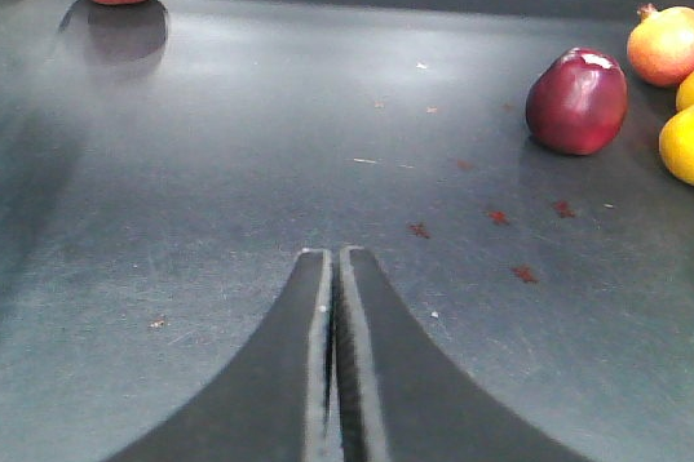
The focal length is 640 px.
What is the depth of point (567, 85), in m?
0.51
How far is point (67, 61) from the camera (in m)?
0.58
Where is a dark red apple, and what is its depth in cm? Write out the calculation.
Location: (575, 102)
Opposite edges: (559, 151), (596, 51)
Size in the image = sqrt((596 - 559)^2 + (151 - 51)^2) = 107 px
Actual size: about 8.7 cm
Depth = focal length * actual size / size in the image = 640 * 8.7 / 107 = 52.0 cm
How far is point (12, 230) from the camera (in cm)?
41.6
